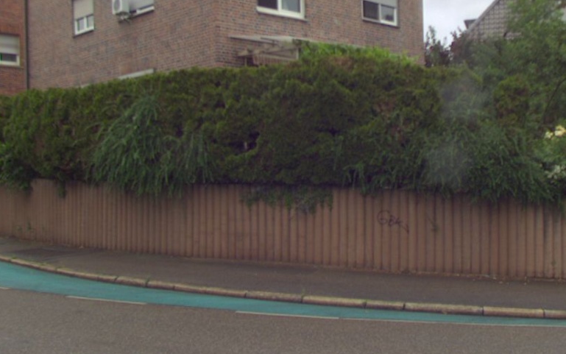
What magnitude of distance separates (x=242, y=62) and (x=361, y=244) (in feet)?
20.6

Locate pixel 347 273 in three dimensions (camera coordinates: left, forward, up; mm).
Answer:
(-1246, 14191, -1816)

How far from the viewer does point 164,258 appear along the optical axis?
1632cm

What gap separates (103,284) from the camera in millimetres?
13330

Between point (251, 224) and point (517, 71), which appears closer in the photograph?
point (251, 224)

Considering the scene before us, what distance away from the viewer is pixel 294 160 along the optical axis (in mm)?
14700

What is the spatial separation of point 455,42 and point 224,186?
15575 millimetres

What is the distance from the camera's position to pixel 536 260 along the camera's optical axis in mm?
13978

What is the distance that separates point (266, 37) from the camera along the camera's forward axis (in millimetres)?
19248

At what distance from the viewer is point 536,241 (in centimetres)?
1399

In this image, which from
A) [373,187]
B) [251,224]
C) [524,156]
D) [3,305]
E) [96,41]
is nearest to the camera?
[3,305]

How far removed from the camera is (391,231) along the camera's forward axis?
1452 centimetres

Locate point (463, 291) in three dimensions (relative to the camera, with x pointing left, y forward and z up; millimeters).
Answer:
(-2972, 11988, -1837)

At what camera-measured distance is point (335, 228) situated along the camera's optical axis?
14808 mm

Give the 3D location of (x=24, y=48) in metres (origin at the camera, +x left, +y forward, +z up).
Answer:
(8.89, 25.76, 4.30)

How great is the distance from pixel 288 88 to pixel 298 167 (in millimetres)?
1547

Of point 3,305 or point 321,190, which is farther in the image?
point 321,190

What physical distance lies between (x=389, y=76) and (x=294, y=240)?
377 centimetres

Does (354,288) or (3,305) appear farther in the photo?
(354,288)

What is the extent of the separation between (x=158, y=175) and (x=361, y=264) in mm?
4702

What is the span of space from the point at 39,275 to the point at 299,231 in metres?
5.27

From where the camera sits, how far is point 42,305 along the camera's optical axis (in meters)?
10.6

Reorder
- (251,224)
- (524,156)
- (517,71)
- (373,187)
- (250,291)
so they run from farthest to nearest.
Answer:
1. (517,71)
2. (251,224)
3. (373,187)
4. (524,156)
5. (250,291)
